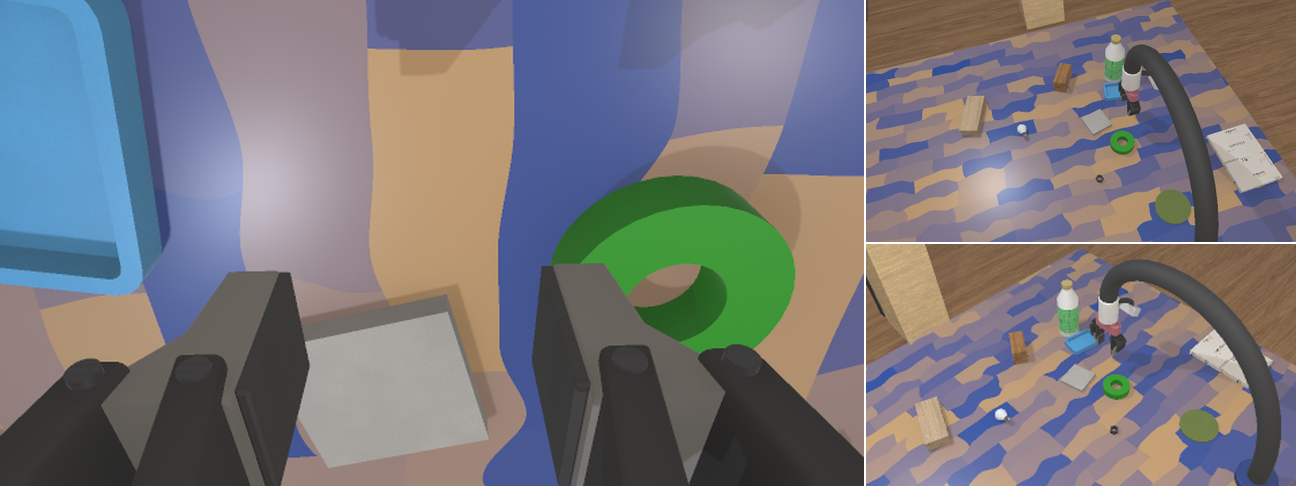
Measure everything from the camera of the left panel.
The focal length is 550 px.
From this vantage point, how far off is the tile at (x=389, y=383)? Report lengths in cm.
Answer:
Maybe 20.3 centimetres.
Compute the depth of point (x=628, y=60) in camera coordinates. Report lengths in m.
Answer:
Somewhere near 0.150 metres.
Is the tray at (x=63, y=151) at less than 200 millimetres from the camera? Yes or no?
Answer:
yes
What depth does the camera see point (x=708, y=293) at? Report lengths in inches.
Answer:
7.2 inches, roughly.
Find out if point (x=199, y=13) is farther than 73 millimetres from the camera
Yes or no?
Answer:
yes
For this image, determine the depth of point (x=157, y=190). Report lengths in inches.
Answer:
About 6.7 inches from the camera.
